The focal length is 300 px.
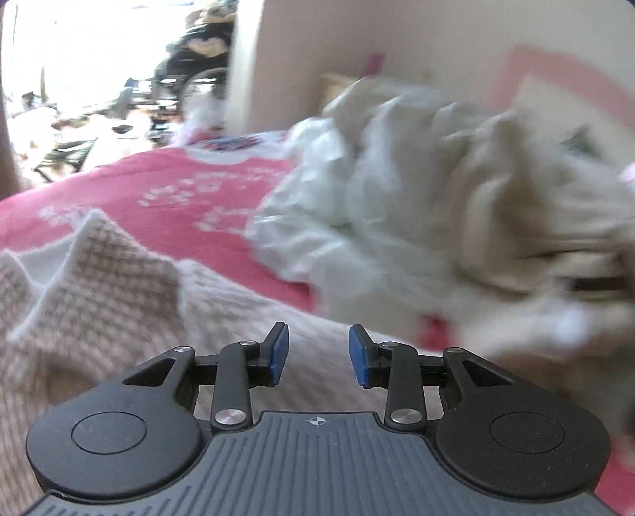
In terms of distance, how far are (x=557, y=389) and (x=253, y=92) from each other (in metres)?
1.487

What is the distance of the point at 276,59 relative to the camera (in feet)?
3.748

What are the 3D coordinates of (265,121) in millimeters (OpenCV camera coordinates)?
(-267, -711, 1335)

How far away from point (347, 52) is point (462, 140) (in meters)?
1.366

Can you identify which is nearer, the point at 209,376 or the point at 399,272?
the point at 209,376

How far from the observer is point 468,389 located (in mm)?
66

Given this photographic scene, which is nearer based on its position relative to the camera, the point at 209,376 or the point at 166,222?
the point at 209,376

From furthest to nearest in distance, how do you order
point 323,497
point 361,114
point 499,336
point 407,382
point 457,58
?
point 457,58 > point 361,114 > point 499,336 > point 407,382 > point 323,497

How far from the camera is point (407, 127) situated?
0.898 feet

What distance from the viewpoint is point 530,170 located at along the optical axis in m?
0.232

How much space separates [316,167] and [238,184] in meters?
0.099

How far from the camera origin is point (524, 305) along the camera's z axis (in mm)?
204

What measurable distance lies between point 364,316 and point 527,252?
16.4 centimetres

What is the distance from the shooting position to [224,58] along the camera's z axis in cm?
132.2

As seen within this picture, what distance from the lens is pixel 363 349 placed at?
102 millimetres

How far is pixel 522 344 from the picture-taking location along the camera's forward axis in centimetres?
18.6

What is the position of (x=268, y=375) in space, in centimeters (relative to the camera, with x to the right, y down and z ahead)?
(-1.7, 3.6, 9.2)

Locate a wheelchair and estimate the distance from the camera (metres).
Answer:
[191,68], 1.308 metres
